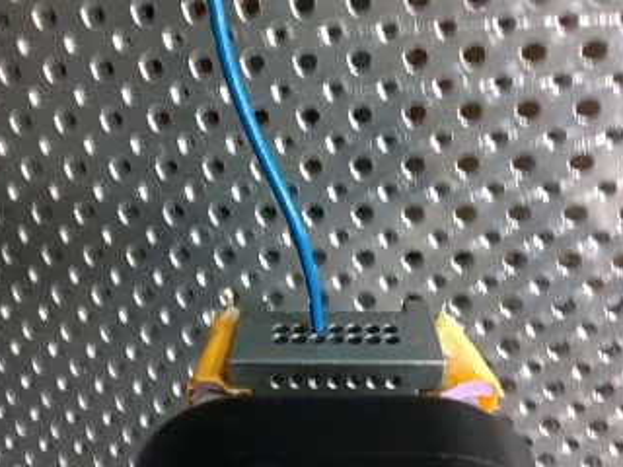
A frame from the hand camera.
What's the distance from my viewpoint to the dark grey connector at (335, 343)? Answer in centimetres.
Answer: 12.4 centimetres.
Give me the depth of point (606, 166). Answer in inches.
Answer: 8.4 inches.
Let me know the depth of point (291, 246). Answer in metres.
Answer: 0.245 metres.
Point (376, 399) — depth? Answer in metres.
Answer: 0.089 metres.
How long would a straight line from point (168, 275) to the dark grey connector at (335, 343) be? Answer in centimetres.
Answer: 15.6 centimetres.
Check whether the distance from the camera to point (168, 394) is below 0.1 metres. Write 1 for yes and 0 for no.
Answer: 0
